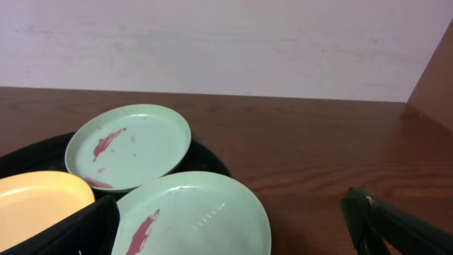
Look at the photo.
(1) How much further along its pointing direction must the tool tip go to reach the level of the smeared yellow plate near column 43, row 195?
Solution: 150 millimeters
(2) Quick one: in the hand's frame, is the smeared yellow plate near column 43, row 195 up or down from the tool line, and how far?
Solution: 126 millimeters down
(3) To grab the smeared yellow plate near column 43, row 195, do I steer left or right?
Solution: left
